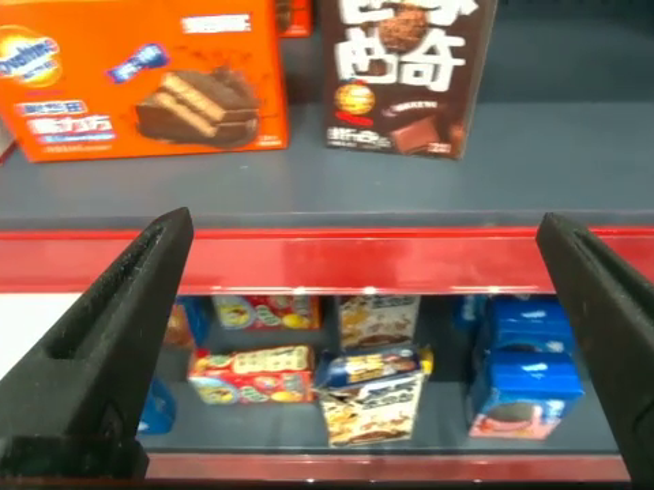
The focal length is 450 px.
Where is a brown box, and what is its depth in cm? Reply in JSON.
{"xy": [403, 45], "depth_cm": 24.6}
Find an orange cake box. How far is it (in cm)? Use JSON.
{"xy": [119, 76], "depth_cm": 26.3}
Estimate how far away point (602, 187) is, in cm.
27.6
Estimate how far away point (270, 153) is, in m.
0.303
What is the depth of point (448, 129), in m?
0.279
